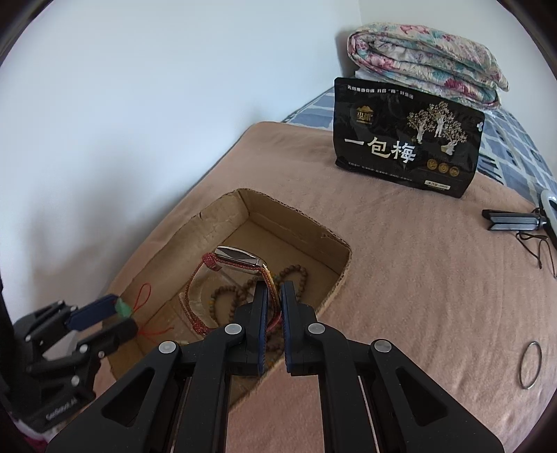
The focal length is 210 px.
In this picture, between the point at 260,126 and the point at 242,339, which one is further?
the point at 260,126

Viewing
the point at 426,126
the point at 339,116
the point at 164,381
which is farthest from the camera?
the point at 339,116

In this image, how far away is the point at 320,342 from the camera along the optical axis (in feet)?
0.231

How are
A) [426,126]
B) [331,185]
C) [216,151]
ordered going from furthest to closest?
[216,151]
[331,185]
[426,126]

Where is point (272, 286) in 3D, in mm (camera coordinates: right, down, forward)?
(-1, 29, 113)

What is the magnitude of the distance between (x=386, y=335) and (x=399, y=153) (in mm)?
242

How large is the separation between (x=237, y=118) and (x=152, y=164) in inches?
8.66

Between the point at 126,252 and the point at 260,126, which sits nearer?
the point at 126,252

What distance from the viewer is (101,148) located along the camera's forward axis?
228 millimetres

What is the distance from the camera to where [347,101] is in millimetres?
253

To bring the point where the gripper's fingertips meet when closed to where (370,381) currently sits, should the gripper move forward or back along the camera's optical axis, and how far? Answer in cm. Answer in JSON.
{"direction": "back", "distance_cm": 7.1}

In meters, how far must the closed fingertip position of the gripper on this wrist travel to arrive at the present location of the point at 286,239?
0.134

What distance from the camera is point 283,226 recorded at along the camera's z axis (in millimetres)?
249

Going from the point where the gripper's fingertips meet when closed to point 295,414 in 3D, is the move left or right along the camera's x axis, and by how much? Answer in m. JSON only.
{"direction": "right", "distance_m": 0.019}

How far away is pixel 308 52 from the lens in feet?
1.695

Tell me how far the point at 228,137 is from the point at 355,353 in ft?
1.515

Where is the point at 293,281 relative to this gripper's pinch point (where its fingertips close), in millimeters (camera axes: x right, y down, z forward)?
(21, 17, 101)

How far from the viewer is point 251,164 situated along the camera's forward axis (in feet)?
1.284

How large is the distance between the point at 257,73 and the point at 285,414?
0.617 metres

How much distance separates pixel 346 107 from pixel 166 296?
0.355m

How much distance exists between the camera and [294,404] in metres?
0.155

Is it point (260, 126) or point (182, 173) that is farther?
point (260, 126)

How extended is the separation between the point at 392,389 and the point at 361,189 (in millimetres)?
297

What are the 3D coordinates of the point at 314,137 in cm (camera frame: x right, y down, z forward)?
(8.2, -19.4, 40.5)

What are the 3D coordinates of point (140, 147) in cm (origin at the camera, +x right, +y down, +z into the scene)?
(-22.0, -13.9, 28.5)

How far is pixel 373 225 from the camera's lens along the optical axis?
0.259 meters

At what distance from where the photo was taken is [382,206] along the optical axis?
275 mm
